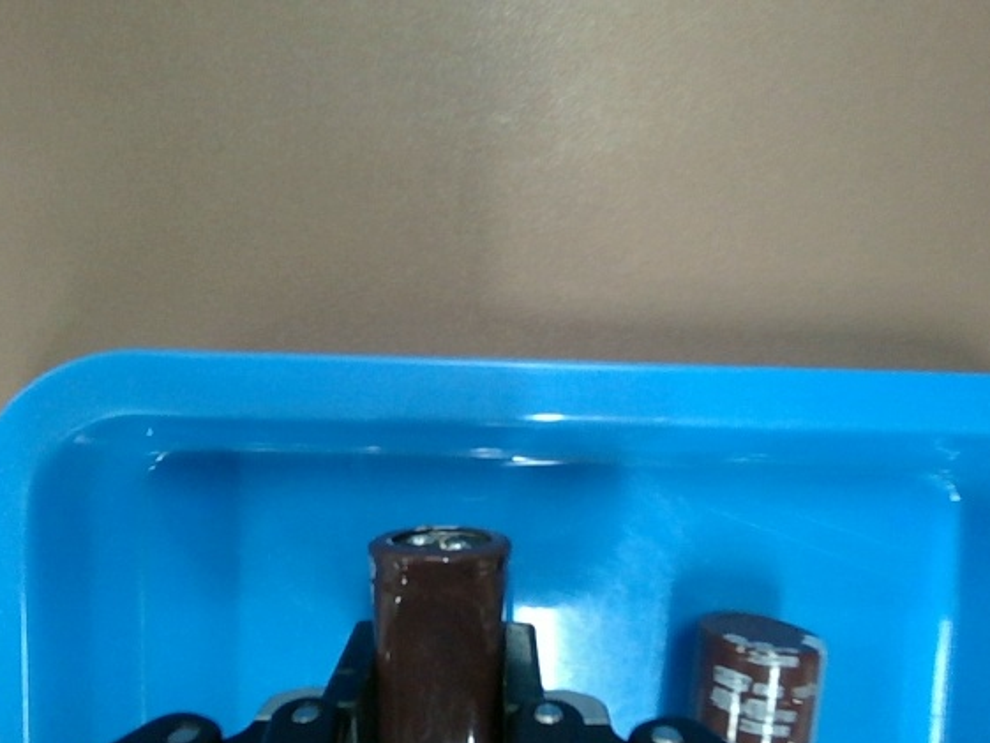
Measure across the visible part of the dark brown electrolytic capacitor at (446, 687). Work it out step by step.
Actual size ≈ 2.4 cm
Edge pixels: (378, 687), (500, 687)
Size in pixels = 500 − 378 = 122 px
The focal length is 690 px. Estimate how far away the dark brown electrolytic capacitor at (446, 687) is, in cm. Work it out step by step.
Depth = focal length × actual size ÷ size in pixels = 690 × 2.4 ÷ 122 = 13.6 cm
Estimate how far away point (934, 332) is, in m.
0.18
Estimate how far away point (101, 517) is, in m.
0.16
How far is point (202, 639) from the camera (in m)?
0.17
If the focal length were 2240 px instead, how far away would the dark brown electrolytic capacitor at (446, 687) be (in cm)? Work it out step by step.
Depth = focal length × actual size ÷ size in pixels = 2240 × 2.4 ÷ 122 = 44.1 cm
